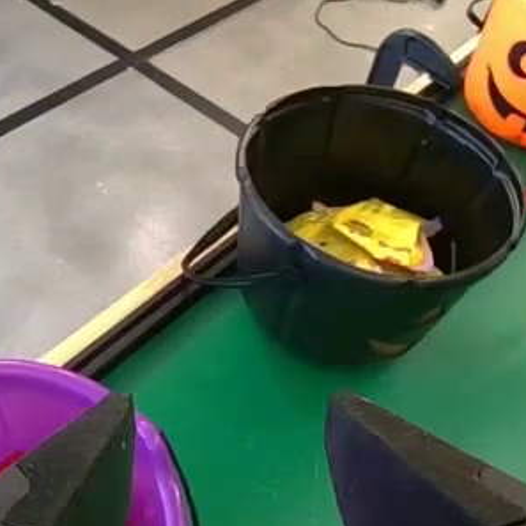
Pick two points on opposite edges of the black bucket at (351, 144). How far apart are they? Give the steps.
Physical span ≈ 19.2 cm
Edge pixels: (252, 310), (457, 115)
Apparent span = √((457 - 252)² + (310 - 115)²) = 283 px
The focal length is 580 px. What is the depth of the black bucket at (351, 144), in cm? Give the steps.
Distance = focal length × physical span / apparent span = 580 × 19.2 / 283 = 39.3 cm
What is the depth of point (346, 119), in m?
0.412
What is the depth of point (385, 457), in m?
0.081
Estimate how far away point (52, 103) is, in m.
1.959
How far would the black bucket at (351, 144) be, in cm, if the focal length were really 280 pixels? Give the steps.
Distance = focal length × physical span / apparent span = 280 × 19.2 / 283 = 19.0 cm
